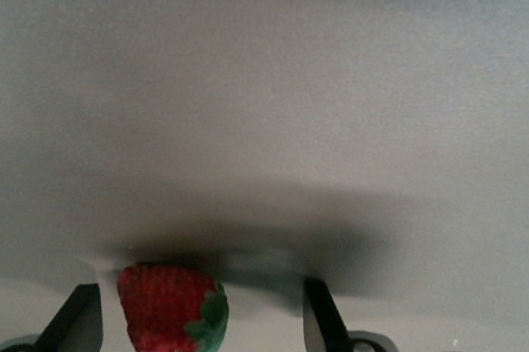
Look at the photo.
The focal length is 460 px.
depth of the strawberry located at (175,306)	5.3 inches
